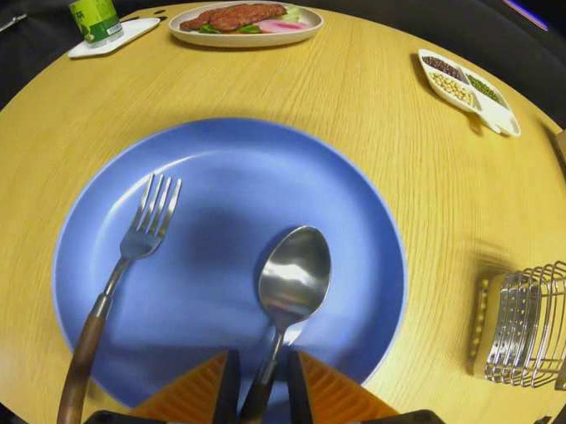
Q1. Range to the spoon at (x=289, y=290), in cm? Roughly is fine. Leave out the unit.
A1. 15

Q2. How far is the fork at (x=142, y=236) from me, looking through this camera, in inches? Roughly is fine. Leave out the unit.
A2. 6

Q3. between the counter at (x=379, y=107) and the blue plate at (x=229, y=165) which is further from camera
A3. counter

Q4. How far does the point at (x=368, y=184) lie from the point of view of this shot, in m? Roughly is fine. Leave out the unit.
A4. 0.16

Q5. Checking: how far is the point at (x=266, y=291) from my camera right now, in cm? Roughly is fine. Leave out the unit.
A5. 15

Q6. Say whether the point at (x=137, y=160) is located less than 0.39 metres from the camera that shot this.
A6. yes

